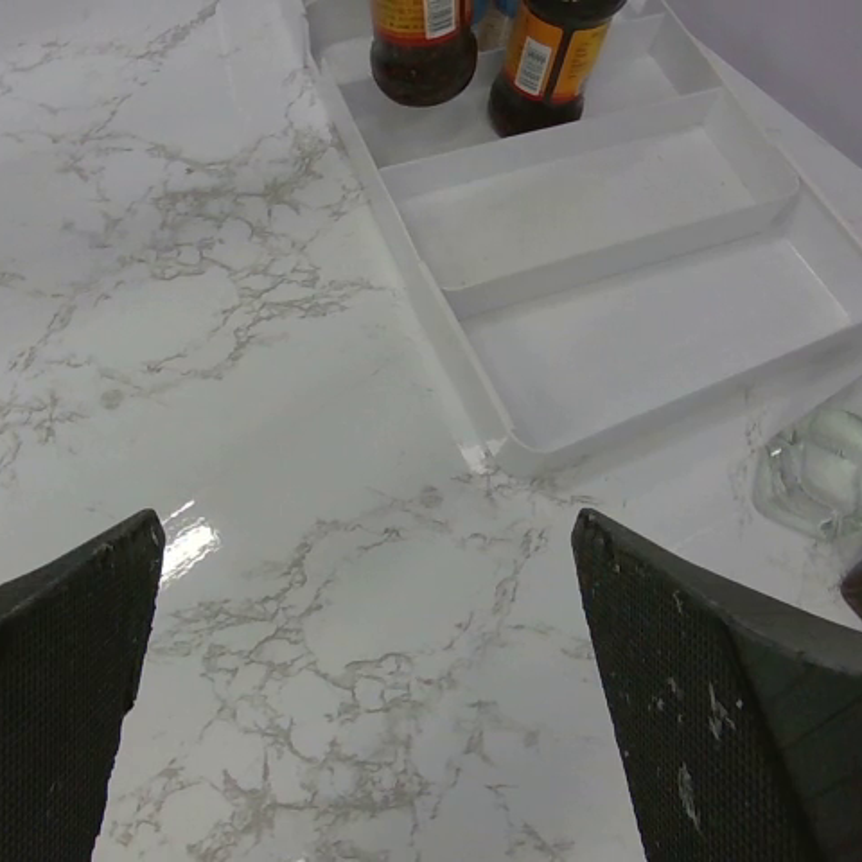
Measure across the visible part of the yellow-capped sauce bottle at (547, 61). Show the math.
True size ~ 5.5 cm
Opposite edges: (507, 48), (588, 76)
Size in pixels = sqrt((588 - 507)**2 + (76 - 48)**2) = 86 px
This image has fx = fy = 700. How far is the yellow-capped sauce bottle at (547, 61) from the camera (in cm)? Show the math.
Distance = focal length * true size / size in pixels = 700 * 5.5 / 86 = 44.8 cm
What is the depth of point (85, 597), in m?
0.111
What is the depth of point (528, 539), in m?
0.390
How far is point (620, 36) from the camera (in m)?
0.531
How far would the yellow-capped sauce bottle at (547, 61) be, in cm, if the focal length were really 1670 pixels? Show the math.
Distance = focal length * true size / size in pixels = 1670 * 5.5 / 86 = 106.8 cm
